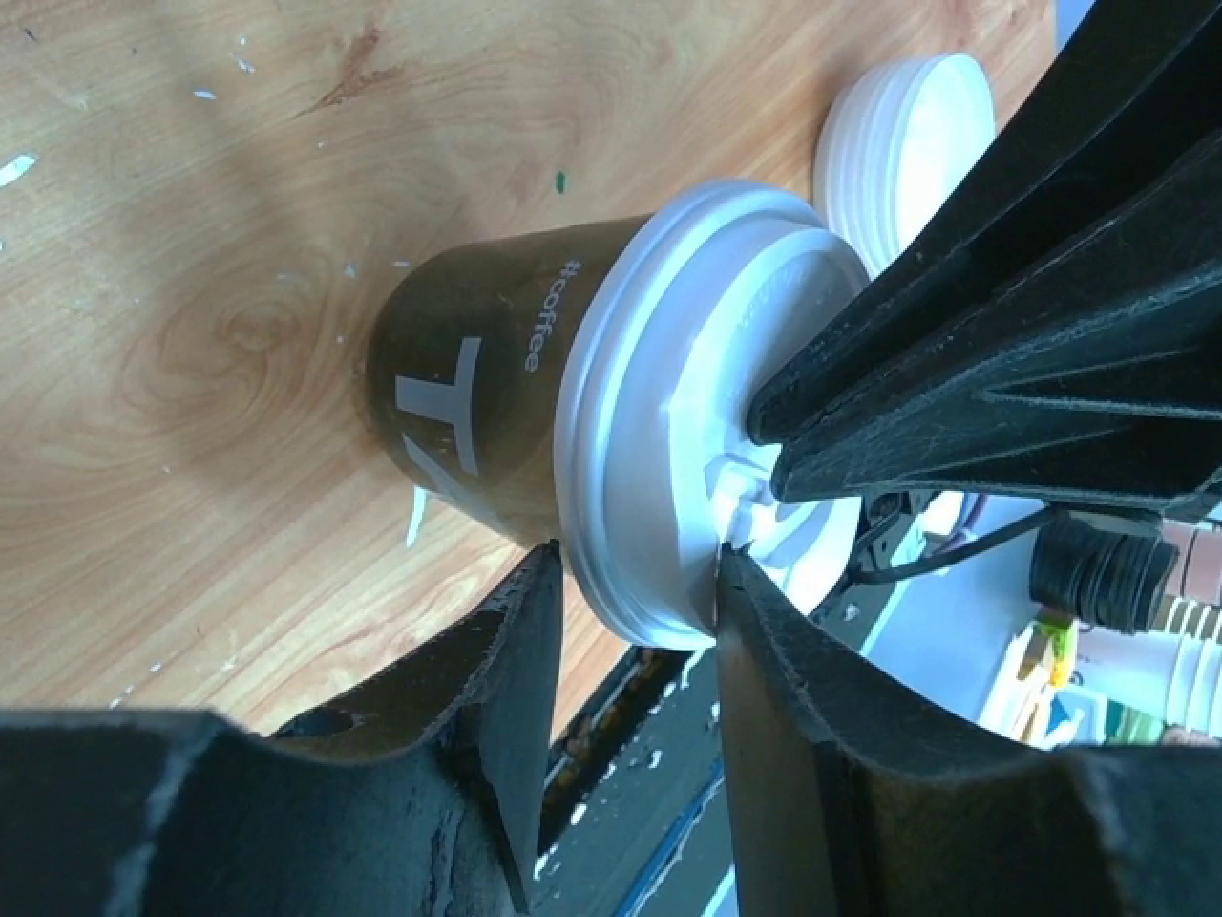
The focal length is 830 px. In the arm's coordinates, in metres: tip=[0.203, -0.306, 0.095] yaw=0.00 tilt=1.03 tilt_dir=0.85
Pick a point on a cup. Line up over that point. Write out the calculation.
Cup: at (577, 344)
Where the gripper would land: (467, 515)
Error right in the picture ≈ -0.017 m (measured in the arm's xy plane; from this camera angle, the point appears right of the landing spot)
Error up in the picture ≈ 0.040 m
Picture right, in the arm's axes = (cos(yaw), sin(yaw)) = (cos(0.00), sin(0.00)) = (1.000, 0.000)
Picture up, in the arm's axes = (-sin(yaw), cos(yaw)) = (0.000, 1.000)
Move = error right × picture right + error up × picture up = -0.017 × (1.000, 0.000) + 0.040 × (0.000, 1.000) = (-0.017, 0.040) m
New position = tip + move = (0.203, -0.306) + (-0.017, 0.040) = (0.186, -0.266) m
Distance to move = √((-0.017)² + 0.040²) = 0.043 m
Already lined up (within 0.02 m)? 0.043 ≥ 0.02, so no
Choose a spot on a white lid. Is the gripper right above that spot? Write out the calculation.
White lid: at (734, 276)
Where the gripper would land: (467, 515)
Error right in the picture ≈ 0.003 m
Error up in the picture ≈ 0.051 m
Picture right, in the arm's axes = (cos(yaw), sin(yaw)) = (cos(0.00), sin(0.00)) = (1.000, 0.000)
Picture up, in the arm's axes = (-sin(yaw), cos(yaw)) = (0.000, 1.000)
Move = error right × picture right + error up × picture up = 0.003 × (1.000, 0.000) + 0.051 × (0.000, 1.000) = (0.003, 0.051) m
New position = tip + move = (0.203, -0.306) + (0.003, 0.051) = (0.206, -0.255) m
Distance to move = √(0.003² + 0.051²) = 0.051 m
Lined up (within 0.02 m)? 0.051 ≥ 0.02, so no
